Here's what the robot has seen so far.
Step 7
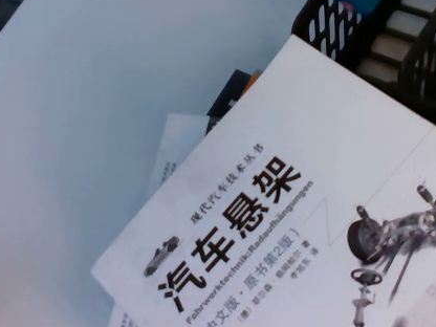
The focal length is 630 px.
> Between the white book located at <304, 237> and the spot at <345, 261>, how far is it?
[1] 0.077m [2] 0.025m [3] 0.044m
[2] 0.025m
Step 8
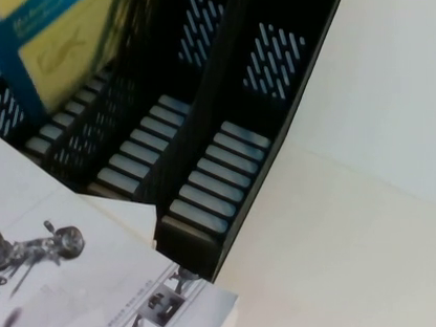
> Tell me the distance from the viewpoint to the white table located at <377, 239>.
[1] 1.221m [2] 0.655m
[2] 0.655m
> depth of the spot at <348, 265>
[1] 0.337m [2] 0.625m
[2] 0.625m
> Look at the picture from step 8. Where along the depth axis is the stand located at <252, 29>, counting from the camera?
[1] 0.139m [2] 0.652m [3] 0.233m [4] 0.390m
[2] 0.652m
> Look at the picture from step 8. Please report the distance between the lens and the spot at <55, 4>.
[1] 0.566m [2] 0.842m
[1] 0.566m
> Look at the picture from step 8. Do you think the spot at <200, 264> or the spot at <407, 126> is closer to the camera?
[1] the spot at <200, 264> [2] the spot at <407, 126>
[1] the spot at <200, 264>
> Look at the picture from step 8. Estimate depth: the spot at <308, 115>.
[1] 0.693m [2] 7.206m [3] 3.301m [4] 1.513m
[1] 0.693m
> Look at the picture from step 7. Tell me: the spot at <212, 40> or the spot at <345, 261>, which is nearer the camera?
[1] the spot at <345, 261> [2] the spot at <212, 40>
[1] the spot at <345, 261>
